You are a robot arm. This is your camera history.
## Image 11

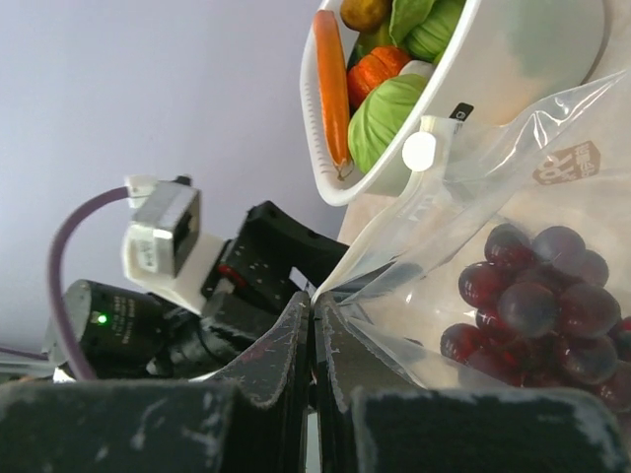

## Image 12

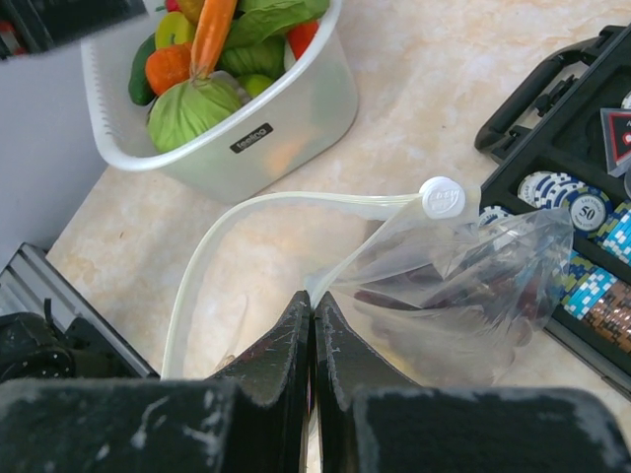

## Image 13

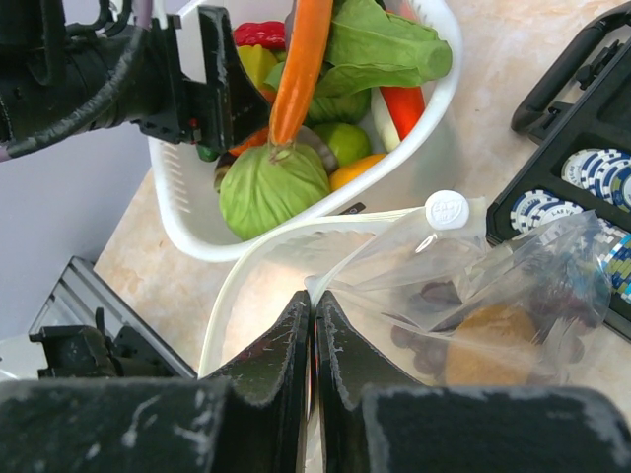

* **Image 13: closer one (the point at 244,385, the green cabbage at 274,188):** The point at 244,385
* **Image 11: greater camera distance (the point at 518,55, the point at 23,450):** The point at 518,55
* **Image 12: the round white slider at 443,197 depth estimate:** 15.0 cm
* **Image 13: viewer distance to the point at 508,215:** 33.1 cm
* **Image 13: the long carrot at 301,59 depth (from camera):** 32.7 cm
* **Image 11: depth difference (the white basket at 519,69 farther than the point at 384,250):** 13.5 cm
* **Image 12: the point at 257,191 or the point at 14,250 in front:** The point at 257,191
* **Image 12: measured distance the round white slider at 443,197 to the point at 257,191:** 38.8 cm
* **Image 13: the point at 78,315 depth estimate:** 65.6 cm
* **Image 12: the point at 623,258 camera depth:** 29.2 cm
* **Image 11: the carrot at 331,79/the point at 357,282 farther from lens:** The carrot at 331,79
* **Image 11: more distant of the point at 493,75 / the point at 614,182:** The point at 493,75
